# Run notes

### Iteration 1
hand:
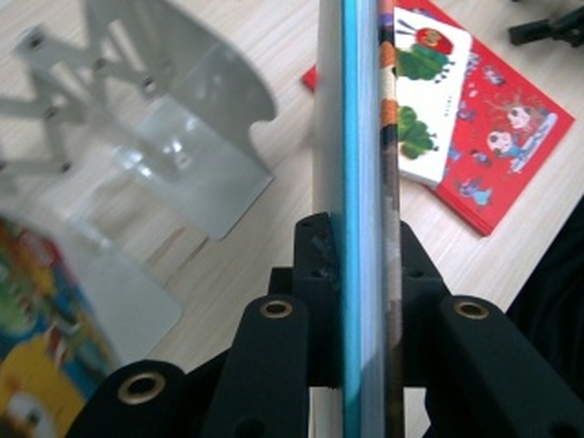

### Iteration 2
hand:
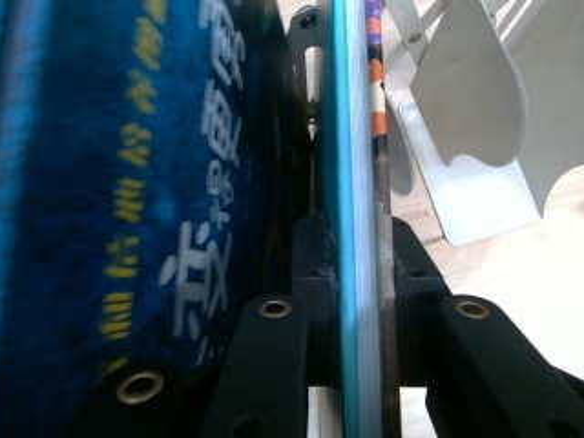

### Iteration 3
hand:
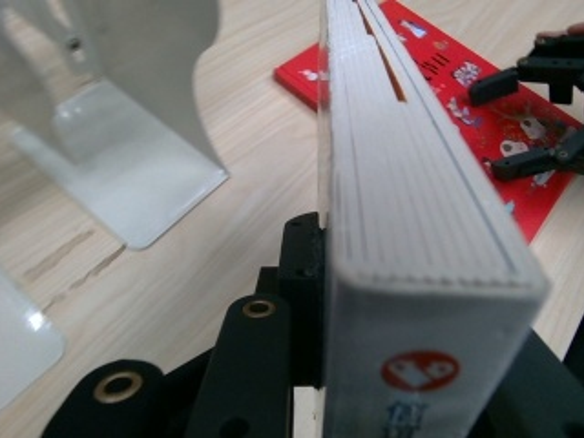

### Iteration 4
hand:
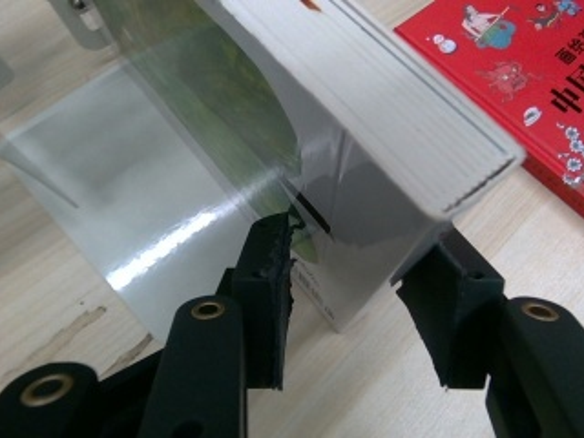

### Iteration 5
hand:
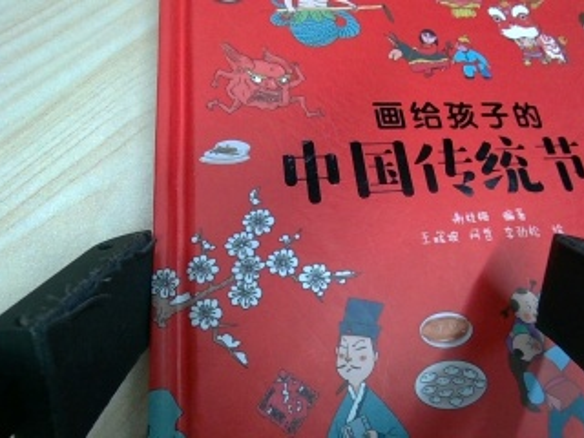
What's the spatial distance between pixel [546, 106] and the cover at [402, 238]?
Around 2.5 inches.

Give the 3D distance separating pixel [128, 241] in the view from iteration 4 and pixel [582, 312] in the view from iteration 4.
Around 7.9 inches.

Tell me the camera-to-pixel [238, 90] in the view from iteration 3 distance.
Around 13.2 inches.

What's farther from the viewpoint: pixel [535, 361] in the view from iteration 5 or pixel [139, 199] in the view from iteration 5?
Pixel [139, 199] in the view from iteration 5.

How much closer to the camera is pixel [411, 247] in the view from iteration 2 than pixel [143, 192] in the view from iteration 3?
7.5 inches.

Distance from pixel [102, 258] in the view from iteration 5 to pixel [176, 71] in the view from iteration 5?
Around 2.1 inches.

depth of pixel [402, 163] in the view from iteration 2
Around 13.5 inches.

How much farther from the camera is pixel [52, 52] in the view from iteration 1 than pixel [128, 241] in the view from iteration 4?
3.1 inches.

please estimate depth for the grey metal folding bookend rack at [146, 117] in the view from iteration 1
Around 15.6 inches.

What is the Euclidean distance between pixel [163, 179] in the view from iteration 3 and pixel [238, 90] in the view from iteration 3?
Around 4.2 inches.

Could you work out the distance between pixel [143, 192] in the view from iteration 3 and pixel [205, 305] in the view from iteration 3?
Around 3.6 inches.

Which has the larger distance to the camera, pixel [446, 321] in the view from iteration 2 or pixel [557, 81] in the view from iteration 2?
Pixel [557, 81] in the view from iteration 2.

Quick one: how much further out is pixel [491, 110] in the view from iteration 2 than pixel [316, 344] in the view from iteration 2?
Around 5.8 inches.

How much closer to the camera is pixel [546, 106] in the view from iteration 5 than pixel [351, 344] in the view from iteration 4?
2.0 inches.

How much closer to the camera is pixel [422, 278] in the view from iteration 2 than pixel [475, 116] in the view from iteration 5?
1.1 inches.

